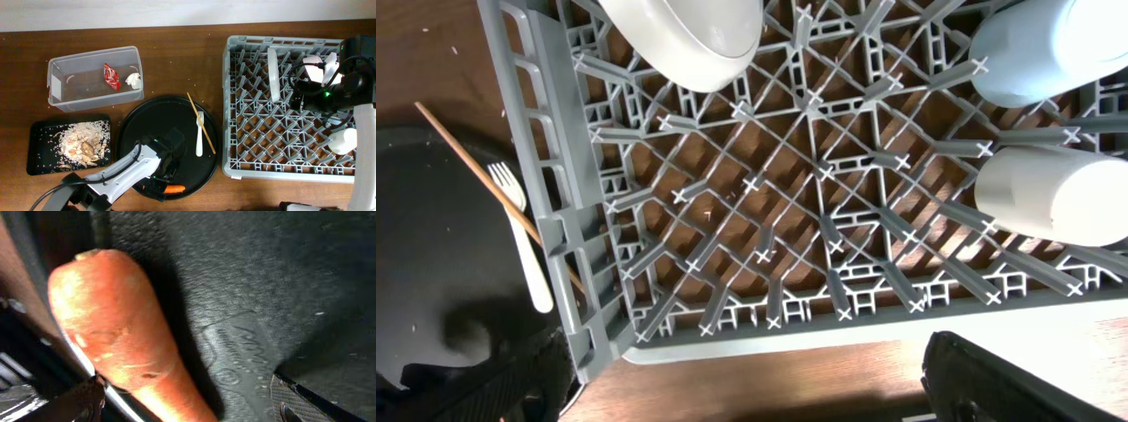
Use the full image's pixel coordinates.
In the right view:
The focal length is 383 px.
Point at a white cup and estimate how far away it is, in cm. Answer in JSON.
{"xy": [1057, 192], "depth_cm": 24.0}
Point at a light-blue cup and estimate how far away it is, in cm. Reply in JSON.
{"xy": [1046, 47], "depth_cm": 23.0}
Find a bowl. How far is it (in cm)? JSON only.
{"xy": [681, 34], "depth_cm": 19.7}
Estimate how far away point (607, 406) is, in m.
0.431
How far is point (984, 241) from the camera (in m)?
0.350
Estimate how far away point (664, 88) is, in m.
0.341
